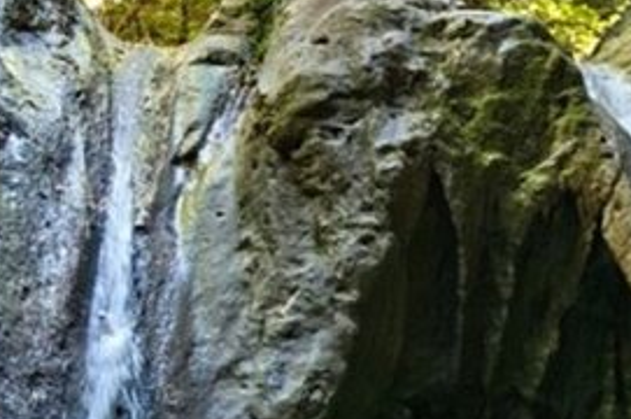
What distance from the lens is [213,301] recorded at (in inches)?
338

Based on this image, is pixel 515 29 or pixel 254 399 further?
pixel 515 29

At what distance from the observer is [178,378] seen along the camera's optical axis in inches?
327

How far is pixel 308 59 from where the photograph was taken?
9.49 meters

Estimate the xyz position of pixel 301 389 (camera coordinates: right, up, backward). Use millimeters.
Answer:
(-88, -1227, -7874)

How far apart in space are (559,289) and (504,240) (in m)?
0.62

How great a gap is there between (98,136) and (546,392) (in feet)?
14.2

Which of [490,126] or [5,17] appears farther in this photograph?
[5,17]

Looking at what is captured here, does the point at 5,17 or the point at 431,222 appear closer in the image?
the point at 431,222

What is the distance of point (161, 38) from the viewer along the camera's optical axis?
17.1 metres

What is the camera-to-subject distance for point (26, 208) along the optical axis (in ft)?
29.4

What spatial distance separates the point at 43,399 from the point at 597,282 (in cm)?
430

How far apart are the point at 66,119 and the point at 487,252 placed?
3695 mm

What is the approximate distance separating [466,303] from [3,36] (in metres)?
4.76

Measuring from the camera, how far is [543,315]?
905cm

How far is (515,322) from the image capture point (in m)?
8.98

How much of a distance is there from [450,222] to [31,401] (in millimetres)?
3314

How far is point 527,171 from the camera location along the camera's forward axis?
29.8 ft

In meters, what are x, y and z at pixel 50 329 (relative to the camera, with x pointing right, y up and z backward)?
(-1.82, -0.84, -8.34)

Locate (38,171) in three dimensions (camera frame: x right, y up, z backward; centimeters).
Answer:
(-211, 29, -930)

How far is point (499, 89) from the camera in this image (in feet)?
30.5
